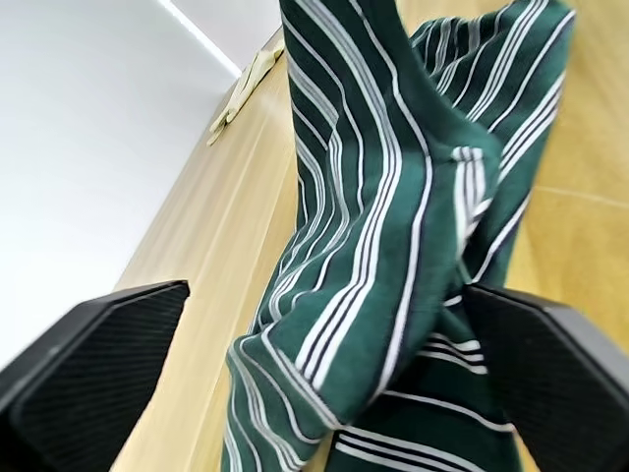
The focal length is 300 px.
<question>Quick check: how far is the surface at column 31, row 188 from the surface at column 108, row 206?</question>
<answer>About 5.0 inches.</answer>
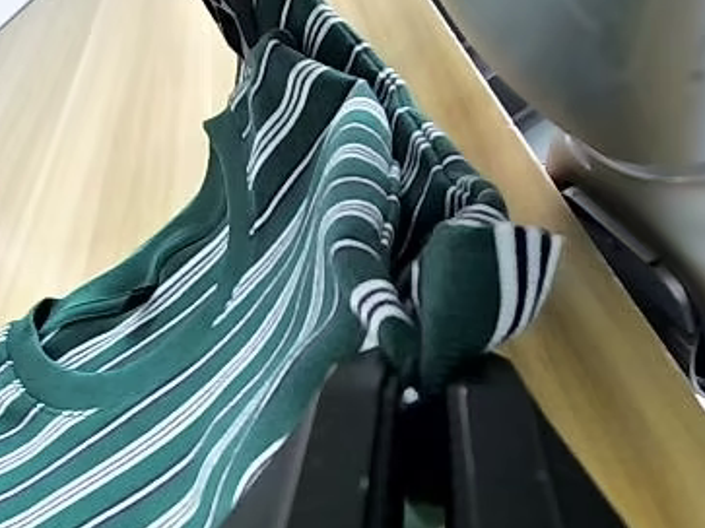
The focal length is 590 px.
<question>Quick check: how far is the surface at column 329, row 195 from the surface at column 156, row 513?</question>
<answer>About 4.4 inches.</answer>
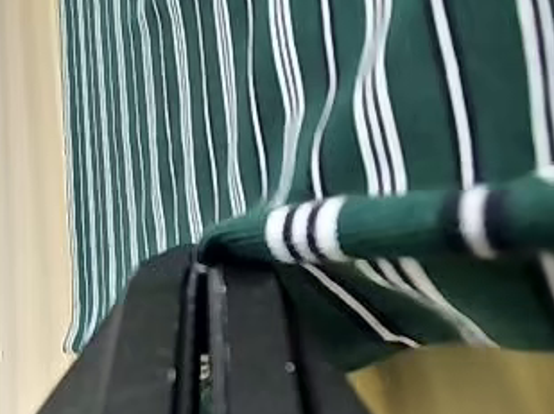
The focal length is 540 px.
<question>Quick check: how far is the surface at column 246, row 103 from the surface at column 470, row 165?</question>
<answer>About 3.7 inches.</answer>
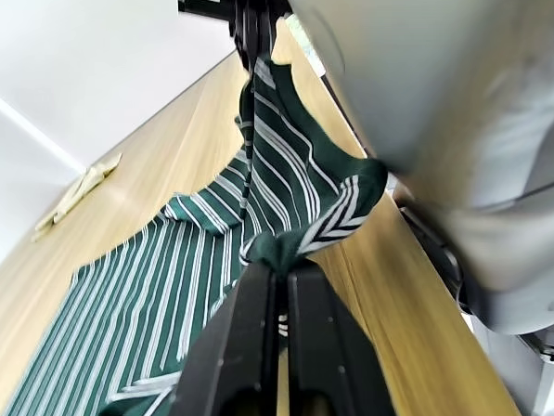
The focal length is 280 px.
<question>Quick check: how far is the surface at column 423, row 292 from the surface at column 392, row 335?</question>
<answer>About 1.1 inches.</answer>
